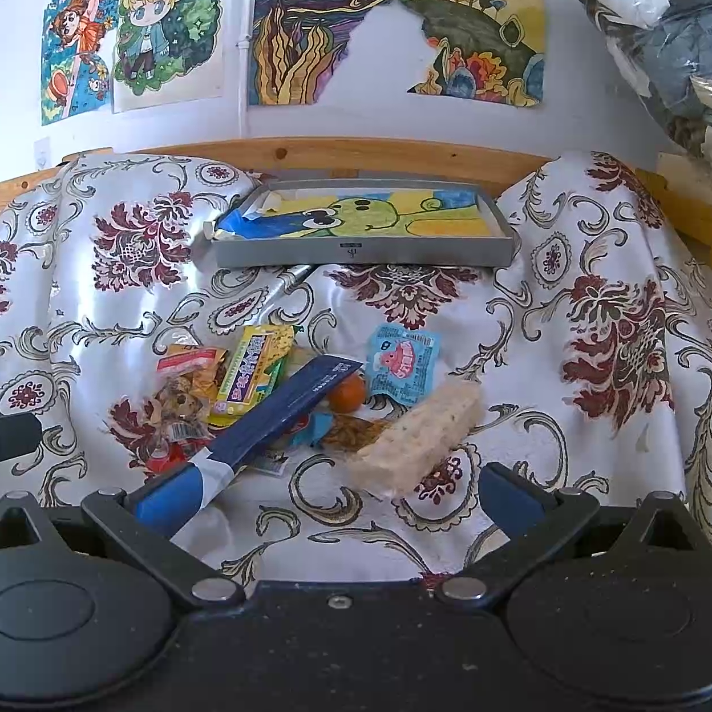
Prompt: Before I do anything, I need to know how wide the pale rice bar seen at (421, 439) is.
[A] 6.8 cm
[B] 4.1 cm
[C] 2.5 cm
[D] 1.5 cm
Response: B

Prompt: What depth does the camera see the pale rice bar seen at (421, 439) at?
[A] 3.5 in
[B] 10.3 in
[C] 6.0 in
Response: B

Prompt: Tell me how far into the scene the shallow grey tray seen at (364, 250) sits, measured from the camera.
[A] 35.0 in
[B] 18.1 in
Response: B

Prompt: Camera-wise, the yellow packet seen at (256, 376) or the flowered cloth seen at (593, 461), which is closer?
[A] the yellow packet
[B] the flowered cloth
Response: B

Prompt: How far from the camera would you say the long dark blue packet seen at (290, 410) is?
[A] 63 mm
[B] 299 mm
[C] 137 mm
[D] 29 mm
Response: B

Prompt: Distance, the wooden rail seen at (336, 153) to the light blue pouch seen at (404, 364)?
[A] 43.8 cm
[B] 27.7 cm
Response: A

